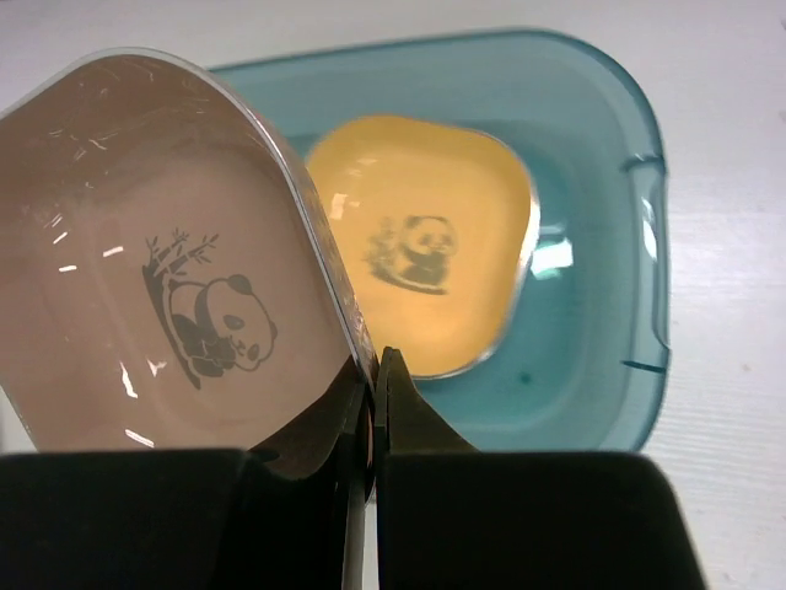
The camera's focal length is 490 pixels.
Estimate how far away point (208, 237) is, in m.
0.179
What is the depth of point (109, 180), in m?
0.188
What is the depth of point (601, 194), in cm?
28.4
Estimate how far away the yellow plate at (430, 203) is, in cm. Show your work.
Real size ≈ 14.4 cm
Edge pixels: (398, 117), (487, 355)
Apparent size = √((487 − 398)² + (355 − 117)²) = 254 px
Distance from the camera = focal length × real size / apparent size = 490 × 14.4 / 254 = 27.8 cm
